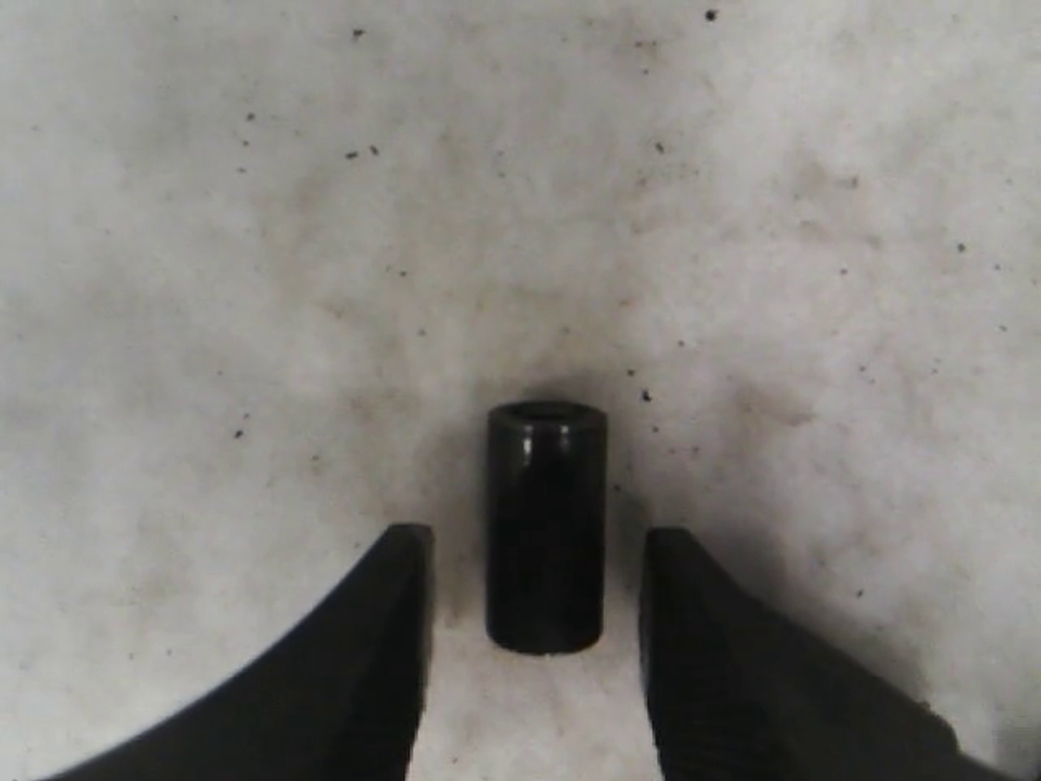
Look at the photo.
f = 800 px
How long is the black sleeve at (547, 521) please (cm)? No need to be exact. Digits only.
4
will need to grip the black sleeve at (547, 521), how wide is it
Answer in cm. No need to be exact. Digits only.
2
